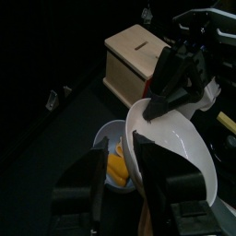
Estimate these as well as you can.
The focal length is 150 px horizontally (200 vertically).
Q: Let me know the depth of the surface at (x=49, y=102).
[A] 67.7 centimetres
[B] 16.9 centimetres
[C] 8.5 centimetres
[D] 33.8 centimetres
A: D
